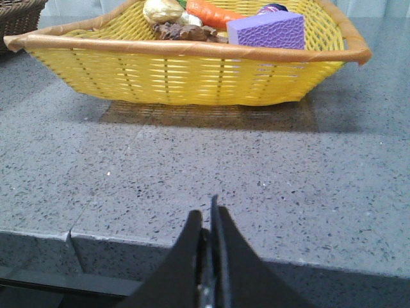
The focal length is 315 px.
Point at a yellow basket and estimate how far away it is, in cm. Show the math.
Position in the image: (192, 77)
Edge pixels: (30, 52), (371, 52)
Size in pixels = 371 - 30 = 341 px
Actual size ≈ 26.8 cm
Distance from the camera = focal length · actual size / size in pixels = 315 · 26.8 / 341 = 24.8 cm
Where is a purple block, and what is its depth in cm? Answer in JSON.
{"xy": [266, 30], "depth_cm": 28.0}
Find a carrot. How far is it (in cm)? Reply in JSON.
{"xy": [214, 11], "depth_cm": 52.9}
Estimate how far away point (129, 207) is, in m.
0.21
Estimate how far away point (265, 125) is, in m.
0.29
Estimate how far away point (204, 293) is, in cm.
9.0
